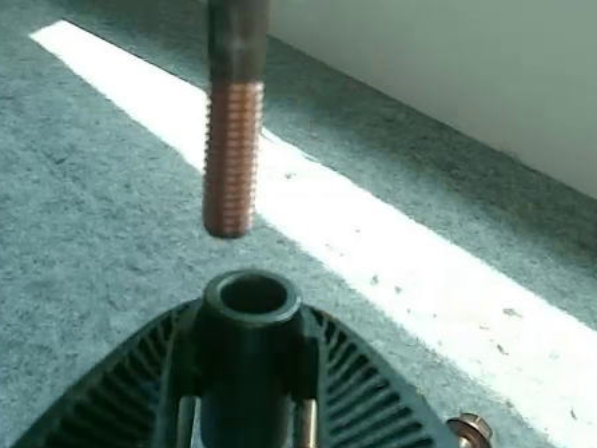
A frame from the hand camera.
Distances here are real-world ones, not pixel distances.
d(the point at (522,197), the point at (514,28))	13 cm
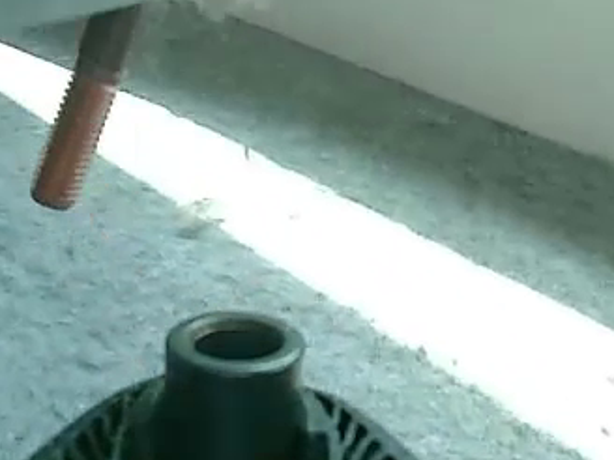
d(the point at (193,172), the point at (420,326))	15 cm
